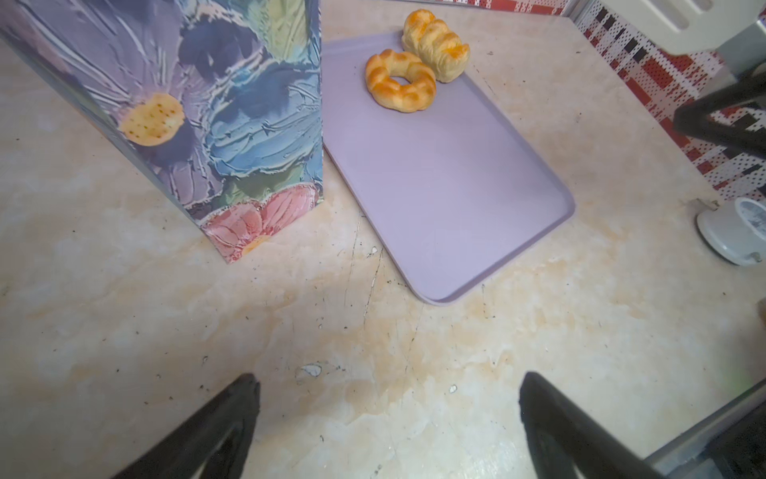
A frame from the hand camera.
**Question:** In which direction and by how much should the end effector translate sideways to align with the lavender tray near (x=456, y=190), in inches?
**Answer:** right by 3.5 in

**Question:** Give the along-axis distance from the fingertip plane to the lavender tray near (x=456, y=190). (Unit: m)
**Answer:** 0.262 m

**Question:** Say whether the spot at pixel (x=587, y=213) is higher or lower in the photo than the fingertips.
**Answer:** higher

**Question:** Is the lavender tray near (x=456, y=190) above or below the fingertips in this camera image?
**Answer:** above

